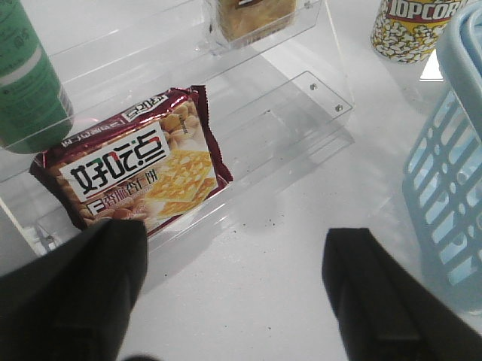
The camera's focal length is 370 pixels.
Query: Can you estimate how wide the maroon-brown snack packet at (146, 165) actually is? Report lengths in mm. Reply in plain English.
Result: From the image, the width of the maroon-brown snack packet at (146, 165) is estimated at 136 millimetres.
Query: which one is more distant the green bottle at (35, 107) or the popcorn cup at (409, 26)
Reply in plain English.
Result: Looking at the green bottle at (35, 107) and the popcorn cup at (409, 26), the one further back is the popcorn cup.
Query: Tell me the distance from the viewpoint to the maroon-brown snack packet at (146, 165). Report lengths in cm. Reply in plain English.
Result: The depth of the maroon-brown snack packet at (146, 165) is 30.3 centimetres.
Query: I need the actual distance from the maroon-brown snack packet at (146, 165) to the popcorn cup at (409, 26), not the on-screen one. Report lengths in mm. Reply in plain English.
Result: The 3D distance between the maroon-brown snack packet at (146, 165) and the popcorn cup at (409, 26) comes to 381 millimetres.
